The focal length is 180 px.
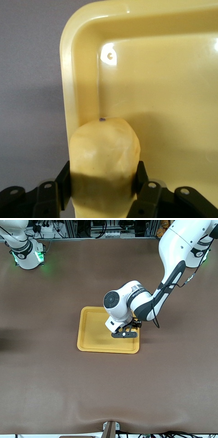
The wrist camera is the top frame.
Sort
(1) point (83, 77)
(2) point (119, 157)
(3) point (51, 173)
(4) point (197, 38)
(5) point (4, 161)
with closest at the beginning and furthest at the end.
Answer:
(2) point (119, 157)
(4) point (197, 38)
(1) point (83, 77)
(3) point (51, 173)
(5) point (4, 161)

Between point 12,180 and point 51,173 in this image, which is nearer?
point 51,173

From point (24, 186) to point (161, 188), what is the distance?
0.799 ft

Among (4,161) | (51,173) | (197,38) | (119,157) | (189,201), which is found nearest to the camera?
(189,201)

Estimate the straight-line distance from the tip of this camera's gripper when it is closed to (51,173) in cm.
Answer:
11.5

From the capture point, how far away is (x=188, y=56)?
0.16 m

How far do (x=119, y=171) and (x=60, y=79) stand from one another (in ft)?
0.43

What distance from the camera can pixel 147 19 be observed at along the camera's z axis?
14.9 cm

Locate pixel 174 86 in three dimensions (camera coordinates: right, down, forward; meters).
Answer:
(0.063, -0.021, 0.168)

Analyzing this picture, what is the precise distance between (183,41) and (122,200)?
0.473 ft

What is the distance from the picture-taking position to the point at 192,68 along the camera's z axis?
15.8 cm

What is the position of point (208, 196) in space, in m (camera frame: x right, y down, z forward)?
(0.105, 0.093, 0.180)

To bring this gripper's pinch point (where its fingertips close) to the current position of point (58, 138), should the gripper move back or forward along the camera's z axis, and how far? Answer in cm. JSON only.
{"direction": "forward", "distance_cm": 6.4}

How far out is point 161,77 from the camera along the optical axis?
0.17 m

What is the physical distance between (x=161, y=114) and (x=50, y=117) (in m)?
0.14

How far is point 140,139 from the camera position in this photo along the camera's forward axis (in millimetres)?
191

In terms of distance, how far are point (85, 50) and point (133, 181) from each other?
0.427 ft

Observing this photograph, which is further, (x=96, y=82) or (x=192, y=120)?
(x=96, y=82)

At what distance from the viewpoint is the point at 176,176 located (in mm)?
187

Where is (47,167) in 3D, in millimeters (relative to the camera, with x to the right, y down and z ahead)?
(-85, 82, 247)

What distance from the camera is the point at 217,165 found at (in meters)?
0.17

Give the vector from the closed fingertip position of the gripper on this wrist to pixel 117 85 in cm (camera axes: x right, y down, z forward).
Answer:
(1.3, -8.9, 2.3)

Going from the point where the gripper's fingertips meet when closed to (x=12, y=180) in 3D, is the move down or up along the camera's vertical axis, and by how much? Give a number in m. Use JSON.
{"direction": "down", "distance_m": 0.048}

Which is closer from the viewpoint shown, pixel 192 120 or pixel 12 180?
pixel 192 120

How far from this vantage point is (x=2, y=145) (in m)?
0.27

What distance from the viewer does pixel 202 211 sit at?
0.09 meters

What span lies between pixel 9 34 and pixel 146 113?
19.1cm
